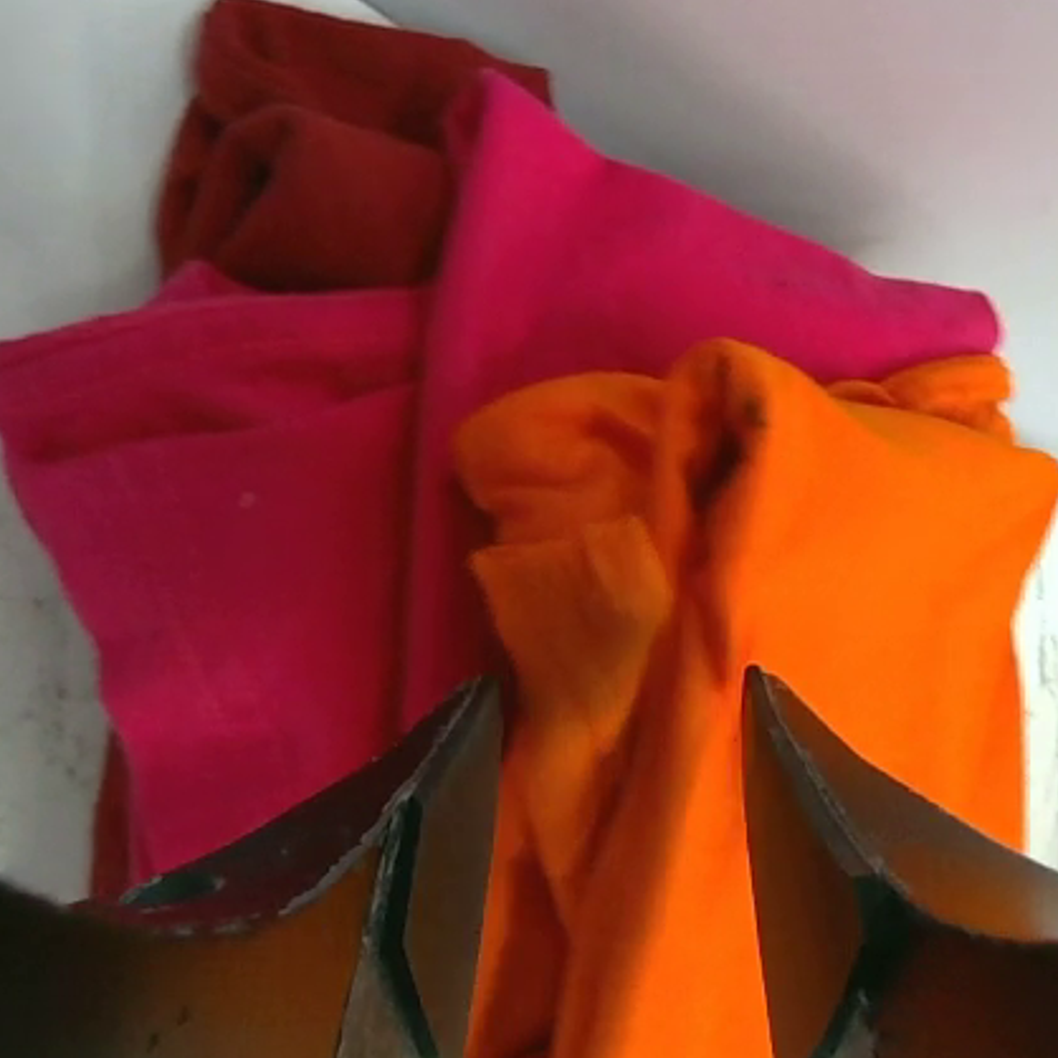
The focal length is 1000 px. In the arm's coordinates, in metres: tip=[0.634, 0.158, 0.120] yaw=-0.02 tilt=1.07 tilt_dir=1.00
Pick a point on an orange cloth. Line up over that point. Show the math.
Orange cloth: at (715, 520)
Spot straight below the gripper: (571, 681)
Offset right in the image ≈ 0.017 m
Offset up in the image ≈ 0.024 m
Image right, in the arm's axes = (cos(yaw), sin(yaw)) = (cos(-0.02), sin(-0.02)) = (1.000, -0.020)
Image up, in the arm's axes = (-sin(yaw), cos(yaw)) = (0.020, 1.000)
Move = offset right * image right + offset up * image up = 0.017 * (1.000, -0.020) + 0.024 * (0.020, 1.000) = (0.017, 0.024) m
Target = tip + move = (0.634, 0.158) + (0.017, 0.024) = (0.651, 0.182) m
Distance to move = sqrt(0.017^2 + 0.024^2) = 0.029 m
Lined up before the move (within 0.02 m)? 0.029 >= 0.02, so no
